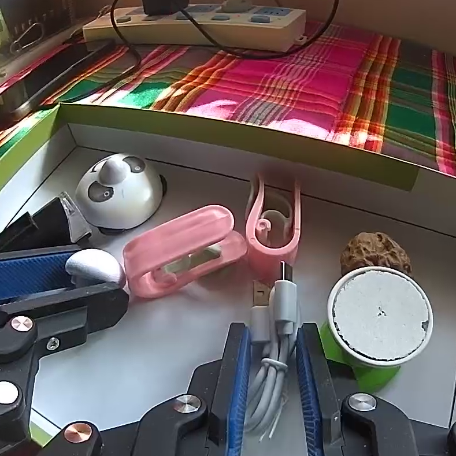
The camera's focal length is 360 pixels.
Facing the camera, which way do I nudge the walnut so it gets nearer the pink clip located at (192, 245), my right or left?
Answer: right
If the walnut were dragged vertically to the bottom of the photo, would the bottom-left quarter contain it?
Answer: no
